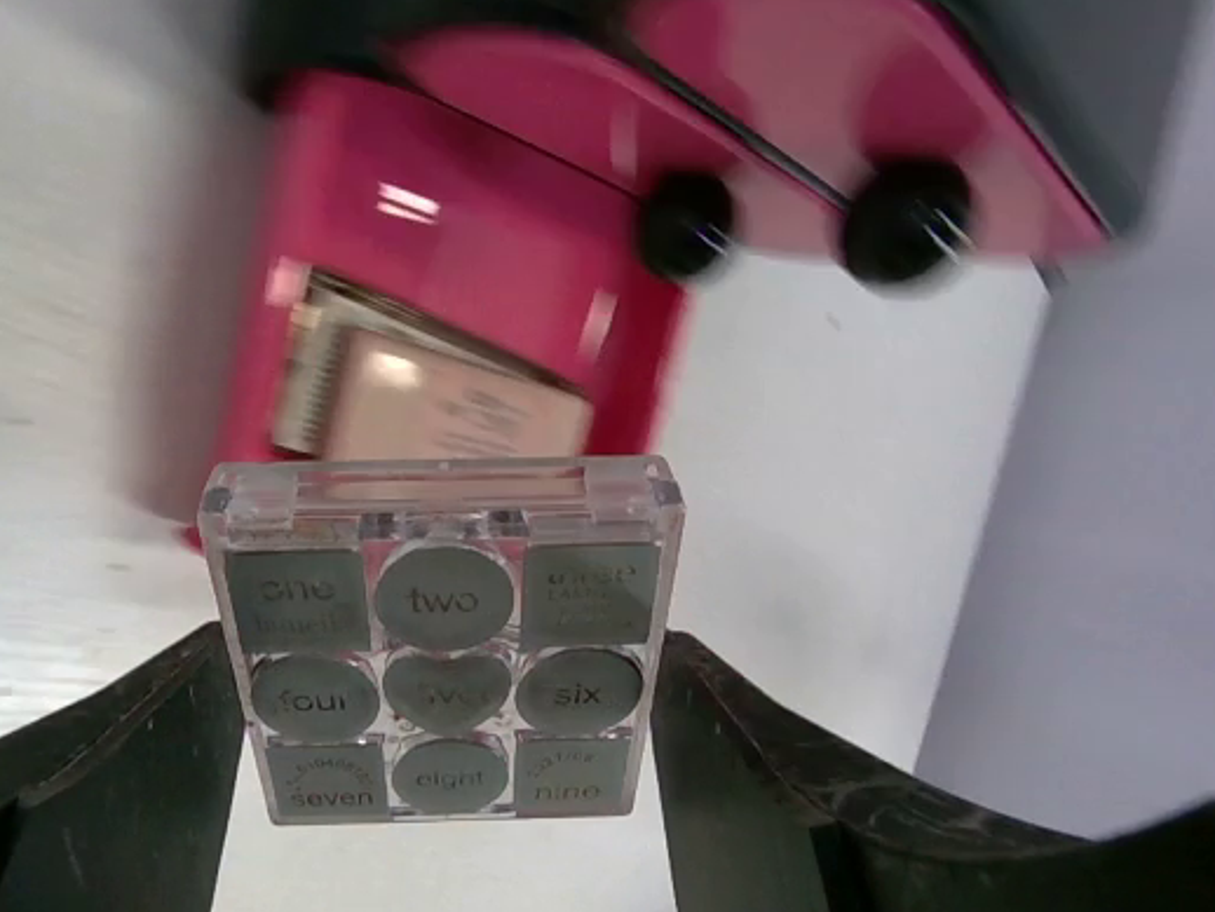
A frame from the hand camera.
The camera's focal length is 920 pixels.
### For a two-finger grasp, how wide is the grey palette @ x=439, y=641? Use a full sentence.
For the grey palette @ x=439, y=641, the width is 5.9 centimeters.

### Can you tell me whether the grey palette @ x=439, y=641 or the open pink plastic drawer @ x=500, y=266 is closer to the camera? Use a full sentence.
Between the grey palette @ x=439, y=641 and the open pink plastic drawer @ x=500, y=266, the one closer to the camera is the grey palette.

